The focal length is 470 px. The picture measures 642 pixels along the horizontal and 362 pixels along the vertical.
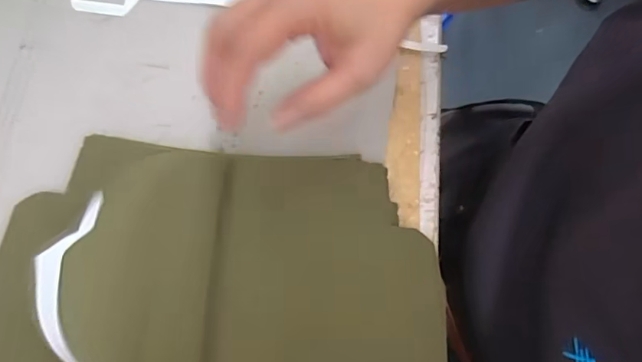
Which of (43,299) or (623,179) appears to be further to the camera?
(43,299)

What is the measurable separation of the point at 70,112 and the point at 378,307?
28.6 centimetres

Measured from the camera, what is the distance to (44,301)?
0.279m

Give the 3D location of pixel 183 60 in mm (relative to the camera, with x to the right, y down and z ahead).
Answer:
(-114, -101, 393)

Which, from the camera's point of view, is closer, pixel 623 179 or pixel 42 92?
pixel 623 179

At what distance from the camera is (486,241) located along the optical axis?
332 mm

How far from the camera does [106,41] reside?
397 mm

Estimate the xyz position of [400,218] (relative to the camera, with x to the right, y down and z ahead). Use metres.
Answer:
(0.060, 0.028, 0.359)

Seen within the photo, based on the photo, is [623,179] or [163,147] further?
[163,147]

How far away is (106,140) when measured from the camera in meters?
0.359

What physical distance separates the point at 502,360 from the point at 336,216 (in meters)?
0.151

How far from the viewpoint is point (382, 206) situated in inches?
14.41

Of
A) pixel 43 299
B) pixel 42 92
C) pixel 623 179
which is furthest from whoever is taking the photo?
pixel 42 92

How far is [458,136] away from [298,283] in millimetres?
256

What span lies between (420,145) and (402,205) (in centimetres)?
5.3

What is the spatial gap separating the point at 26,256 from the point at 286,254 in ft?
0.601

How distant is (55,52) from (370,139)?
27.0 centimetres

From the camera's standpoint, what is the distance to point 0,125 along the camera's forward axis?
0.366 m

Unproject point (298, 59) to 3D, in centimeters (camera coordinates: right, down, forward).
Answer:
(-1.2, -6.5, 25.3)

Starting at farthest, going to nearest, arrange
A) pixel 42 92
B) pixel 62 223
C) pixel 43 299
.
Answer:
1. pixel 42 92
2. pixel 62 223
3. pixel 43 299

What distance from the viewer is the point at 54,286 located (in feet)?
0.928

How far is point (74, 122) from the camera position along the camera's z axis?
37.4 centimetres

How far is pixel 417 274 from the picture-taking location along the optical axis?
0.363 meters
